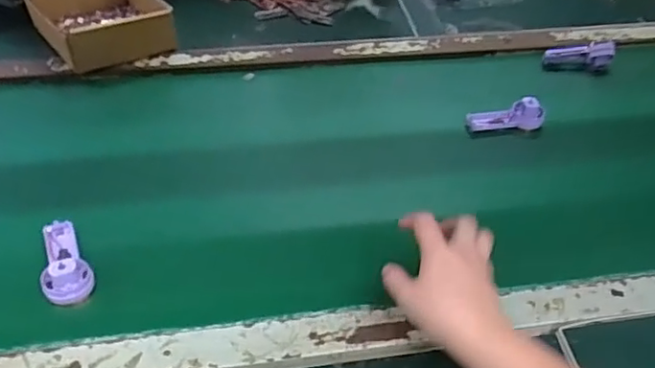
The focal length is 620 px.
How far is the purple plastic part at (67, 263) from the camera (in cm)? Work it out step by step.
Edges: (67, 220), (67, 305)
Real size ≈ 7.7 cm
Apparent size = 305 − 220 = 85 px
Depth = focal length × real size ÷ apparent size = 620 × 7.7 ÷ 85 = 56.2 cm
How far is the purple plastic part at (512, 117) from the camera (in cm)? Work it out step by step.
Edges: (468, 132), (543, 109)
Real size ≈ 9.3 cm
Apparent size = √((543 − 468)² + (132 − 109)²) = 78 px
Depth = focal length × real size ÷ apparent size = 620 × 9.3 ÷ 78 = 73.9 cm
